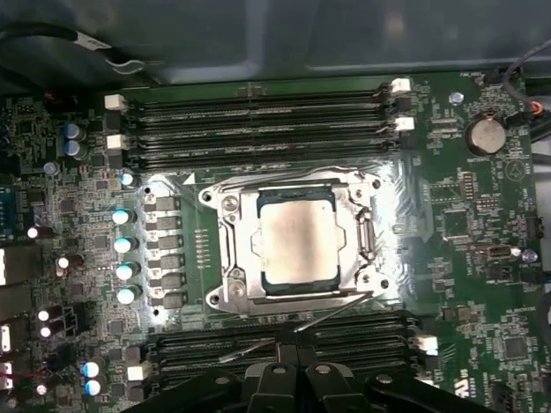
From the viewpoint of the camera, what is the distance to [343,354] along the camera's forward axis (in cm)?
19.0

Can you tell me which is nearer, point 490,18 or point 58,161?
point 490,18

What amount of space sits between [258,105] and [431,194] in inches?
4.37

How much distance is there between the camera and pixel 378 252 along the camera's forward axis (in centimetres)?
19.7

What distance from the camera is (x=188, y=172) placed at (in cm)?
19.3

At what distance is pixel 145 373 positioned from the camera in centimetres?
17.0

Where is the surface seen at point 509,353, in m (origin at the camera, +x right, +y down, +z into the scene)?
(0.136, 0.086, 0.200)

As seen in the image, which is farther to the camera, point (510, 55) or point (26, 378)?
point (510, 55)

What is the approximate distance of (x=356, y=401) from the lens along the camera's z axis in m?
0.092

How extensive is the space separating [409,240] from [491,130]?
7.9 centimetres

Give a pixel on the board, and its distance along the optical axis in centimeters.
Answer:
(487, 287), 20.1 centimeters

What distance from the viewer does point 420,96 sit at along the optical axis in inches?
8.04

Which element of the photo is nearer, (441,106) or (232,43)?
(232,43)

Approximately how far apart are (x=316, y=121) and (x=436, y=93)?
0.074 metres

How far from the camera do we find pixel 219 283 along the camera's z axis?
0.627 ft

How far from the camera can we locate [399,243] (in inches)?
7.83

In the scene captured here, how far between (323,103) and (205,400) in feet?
0.520

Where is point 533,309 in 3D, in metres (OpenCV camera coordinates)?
(0.152, 0.061, 0.203)

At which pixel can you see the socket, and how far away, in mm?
(297, 239), 187 mm
